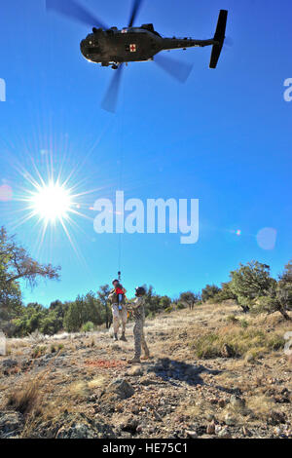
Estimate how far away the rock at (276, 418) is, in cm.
454.7
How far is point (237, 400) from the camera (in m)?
5.197
